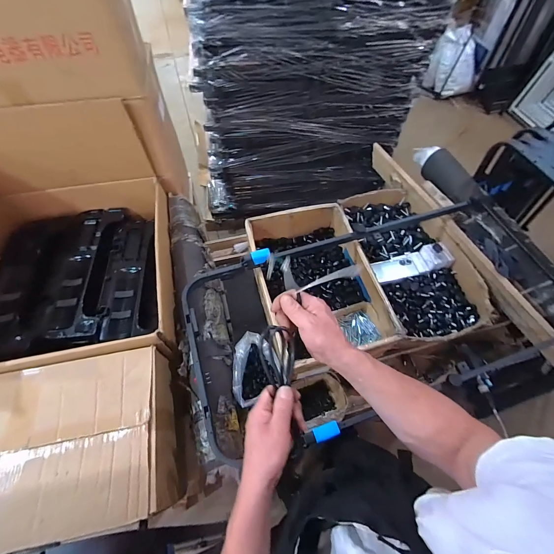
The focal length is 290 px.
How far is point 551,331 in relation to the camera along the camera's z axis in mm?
791

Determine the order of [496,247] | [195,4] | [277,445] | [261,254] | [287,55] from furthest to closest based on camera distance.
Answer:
[287,55] > [195,4] > [496,247] > [261,254] > [277,445]

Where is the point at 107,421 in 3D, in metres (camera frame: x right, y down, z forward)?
(-0.368, 0.313, 0.631)

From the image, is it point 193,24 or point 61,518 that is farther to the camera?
point 193,24

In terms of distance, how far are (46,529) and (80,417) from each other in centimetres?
18.7

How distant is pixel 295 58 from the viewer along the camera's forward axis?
1219 millimetres

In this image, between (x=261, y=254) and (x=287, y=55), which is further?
(x=287, y=55)

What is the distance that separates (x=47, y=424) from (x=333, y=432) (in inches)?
23.91

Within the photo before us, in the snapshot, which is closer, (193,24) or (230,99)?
(193,24)

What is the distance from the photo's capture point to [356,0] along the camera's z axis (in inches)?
43.78

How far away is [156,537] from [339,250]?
2.974 feet

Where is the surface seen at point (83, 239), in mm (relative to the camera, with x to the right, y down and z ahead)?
(-639, -125, 964)

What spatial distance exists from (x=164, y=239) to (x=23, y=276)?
422mm

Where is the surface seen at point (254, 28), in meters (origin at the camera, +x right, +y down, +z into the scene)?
(-0.088, -0.957, 1.121)

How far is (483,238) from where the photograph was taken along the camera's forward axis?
3.113 ft

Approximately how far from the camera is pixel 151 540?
20.76 inches

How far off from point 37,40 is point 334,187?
1735mm

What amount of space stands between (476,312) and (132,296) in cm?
108.8

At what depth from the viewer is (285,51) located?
119.4cm

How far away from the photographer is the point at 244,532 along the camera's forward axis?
0.38m

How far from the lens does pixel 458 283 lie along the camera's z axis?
1.00 meters

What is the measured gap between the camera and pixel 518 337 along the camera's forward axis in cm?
100.2

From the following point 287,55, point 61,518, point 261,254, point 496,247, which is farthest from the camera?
point 287,55
